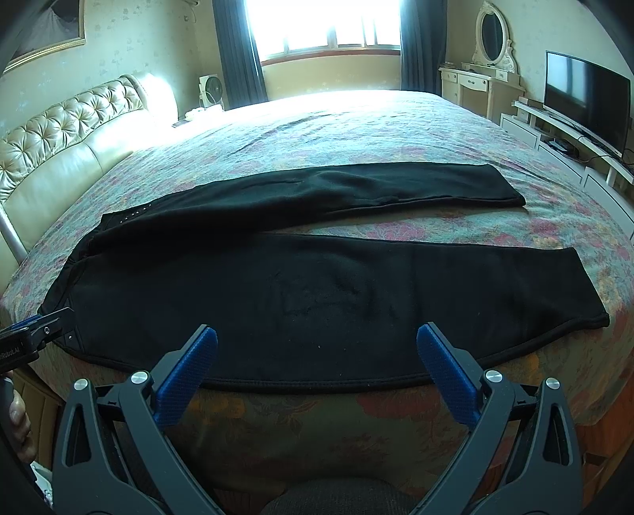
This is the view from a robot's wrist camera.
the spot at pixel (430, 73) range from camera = 2225 mm
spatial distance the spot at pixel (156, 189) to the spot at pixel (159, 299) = 429 mm
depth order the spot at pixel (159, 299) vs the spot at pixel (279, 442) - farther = the spot at pixel (159, 299)
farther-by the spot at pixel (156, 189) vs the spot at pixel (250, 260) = 246 mm
